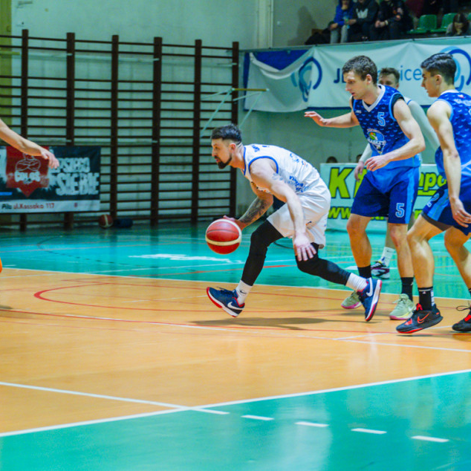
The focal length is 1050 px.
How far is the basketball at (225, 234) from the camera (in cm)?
728.5
